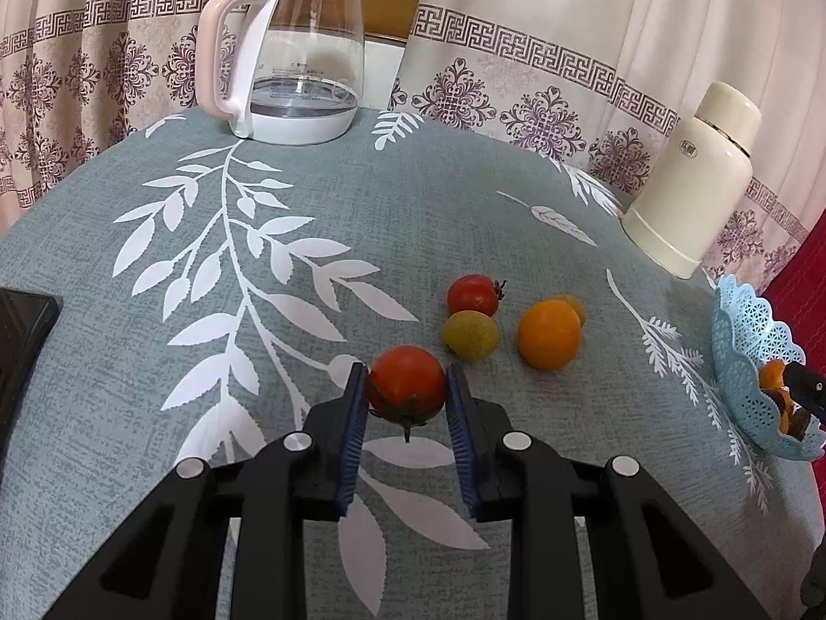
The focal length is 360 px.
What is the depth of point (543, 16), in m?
0.392
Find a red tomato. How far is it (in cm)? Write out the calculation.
Location: (480, 293)
Edge pixels: (447, 294), (503, 295)
Size in the image = √((503 − 447)² + (295 − 294)²) = 56 px
Actual size ≈ 3.2 cm
Depth = focal length × actual size / size in the image = 360 × 3.2 / 56 = 20.6 cm
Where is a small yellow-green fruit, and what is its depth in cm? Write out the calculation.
Location: (471, 333)
Edge pixels: (452, 314), (490, 353)
Size in the image = √((490 − 452)² + (353 − 314)²) = 54 px
Actual size ≈ 2.8 cm
Depth = focal length × actual size / size in the image = 360 × 2.8 / 54 = 18.7 cm
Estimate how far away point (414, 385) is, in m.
0.111
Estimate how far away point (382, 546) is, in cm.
10.5
